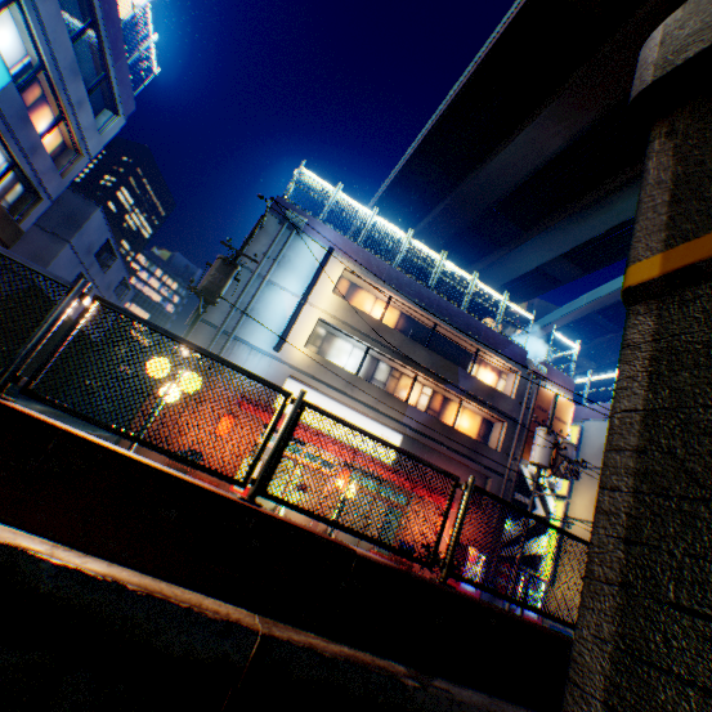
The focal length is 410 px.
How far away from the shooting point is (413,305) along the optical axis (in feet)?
68.4

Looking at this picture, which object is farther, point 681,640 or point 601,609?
point 601,609

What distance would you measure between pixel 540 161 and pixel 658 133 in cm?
2243

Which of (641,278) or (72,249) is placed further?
(72,249)

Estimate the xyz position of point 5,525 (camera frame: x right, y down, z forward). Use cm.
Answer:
(-269, 129, 337)

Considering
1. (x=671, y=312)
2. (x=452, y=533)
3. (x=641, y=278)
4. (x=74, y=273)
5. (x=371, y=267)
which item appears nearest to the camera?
(x=671, y=312)

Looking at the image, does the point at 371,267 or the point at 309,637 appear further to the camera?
the point at 371,267

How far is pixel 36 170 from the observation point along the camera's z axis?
1818cm

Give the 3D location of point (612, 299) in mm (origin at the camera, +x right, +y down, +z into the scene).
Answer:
(21808, -4923, 33807)

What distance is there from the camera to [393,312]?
2153cm

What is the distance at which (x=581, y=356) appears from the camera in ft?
132

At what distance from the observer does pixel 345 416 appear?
18.7 metres

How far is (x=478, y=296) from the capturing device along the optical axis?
4034cm

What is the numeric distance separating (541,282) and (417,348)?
901 inches

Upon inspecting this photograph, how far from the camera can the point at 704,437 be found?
3.32 meters

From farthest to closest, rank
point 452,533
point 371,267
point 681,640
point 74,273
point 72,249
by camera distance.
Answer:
point 74,273
point 72,249
point 371,267
point 452,533
point 681,640

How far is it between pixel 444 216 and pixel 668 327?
100 feet

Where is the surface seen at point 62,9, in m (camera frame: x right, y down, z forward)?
(-11.16, -13.27, 15.51)

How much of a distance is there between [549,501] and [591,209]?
61.6 ft

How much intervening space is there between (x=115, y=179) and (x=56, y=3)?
2964 inches

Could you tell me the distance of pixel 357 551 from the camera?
4.42 m

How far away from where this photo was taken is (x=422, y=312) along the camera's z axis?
21.0 m

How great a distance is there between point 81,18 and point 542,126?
2277 cm
